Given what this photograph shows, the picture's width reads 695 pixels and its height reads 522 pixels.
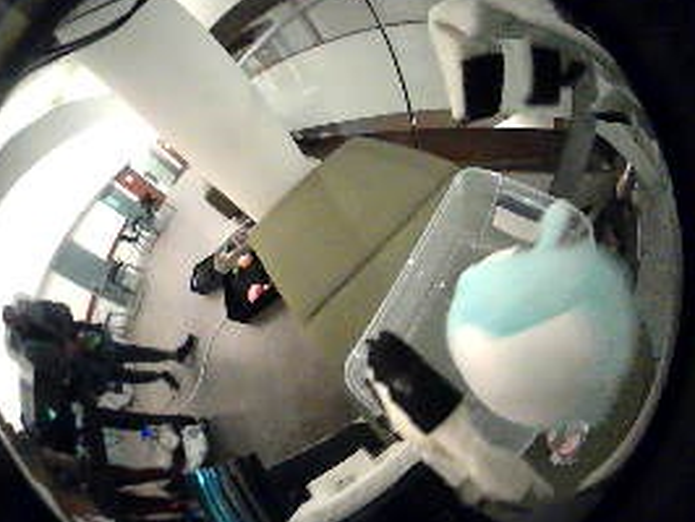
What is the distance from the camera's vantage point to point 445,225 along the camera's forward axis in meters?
0.38

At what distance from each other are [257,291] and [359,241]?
812mm

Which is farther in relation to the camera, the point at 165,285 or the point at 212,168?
the point at 165,285

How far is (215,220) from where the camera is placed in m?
2.39

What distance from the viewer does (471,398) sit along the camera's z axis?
31.2 centimetres

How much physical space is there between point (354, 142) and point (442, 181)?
0.54m

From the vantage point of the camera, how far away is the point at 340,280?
583 mm

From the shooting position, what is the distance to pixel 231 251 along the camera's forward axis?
148.9 centimetres

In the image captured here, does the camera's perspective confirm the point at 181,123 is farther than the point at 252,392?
No

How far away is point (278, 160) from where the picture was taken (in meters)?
0.99

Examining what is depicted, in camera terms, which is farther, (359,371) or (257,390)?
(257,390)

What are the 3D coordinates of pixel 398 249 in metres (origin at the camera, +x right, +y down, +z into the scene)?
(0.149, -0.035, 0.575)

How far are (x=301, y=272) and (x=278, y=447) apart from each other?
102.9 cm

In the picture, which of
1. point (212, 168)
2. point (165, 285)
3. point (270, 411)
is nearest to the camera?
point (212, 168)

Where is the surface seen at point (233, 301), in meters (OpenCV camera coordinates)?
(-0.816, 0.292, 1.265)

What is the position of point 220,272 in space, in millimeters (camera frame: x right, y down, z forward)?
(-1028, 90, 1410)

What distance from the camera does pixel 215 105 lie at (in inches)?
23.51

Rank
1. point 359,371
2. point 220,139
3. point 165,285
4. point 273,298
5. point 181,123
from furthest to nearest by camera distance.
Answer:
point 165,285 → point 273,298 → point 220,139 → point 181,123 → point 359,371

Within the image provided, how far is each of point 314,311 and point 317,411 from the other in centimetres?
67.2

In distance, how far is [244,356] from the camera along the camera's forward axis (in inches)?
44.61

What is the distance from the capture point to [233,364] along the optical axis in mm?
1131

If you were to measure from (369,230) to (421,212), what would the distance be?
175mm

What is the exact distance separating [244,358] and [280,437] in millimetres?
567
